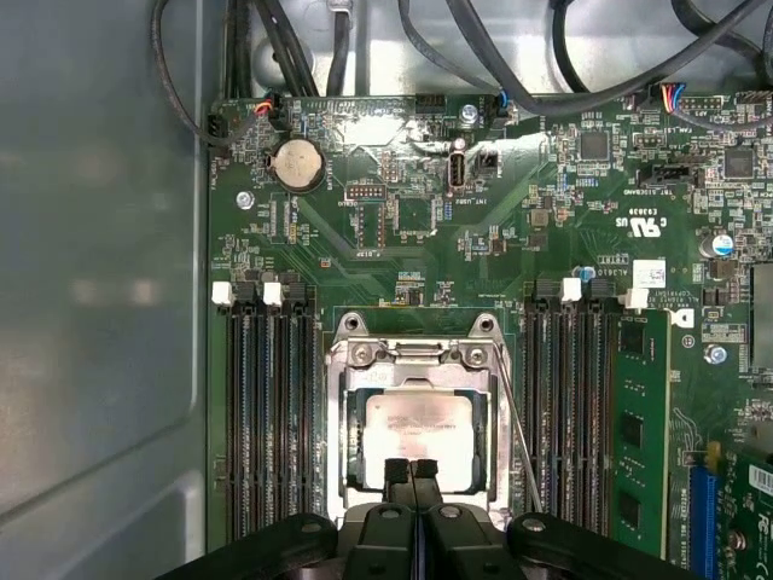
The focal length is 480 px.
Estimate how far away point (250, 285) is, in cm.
18.6
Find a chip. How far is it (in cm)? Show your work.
Location: (739, 157)
Endpoints: (739, 148), (739, 178)
Span in pixels = 178 − 148 = 30 px
Physical span ≈ 1.2 cm
Distance = focal length × physical span ÷ span in pixels = 480 × 1.2 ÷ 30 = 19.2 cm
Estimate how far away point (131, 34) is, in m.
0.152
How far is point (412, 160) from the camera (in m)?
0.201
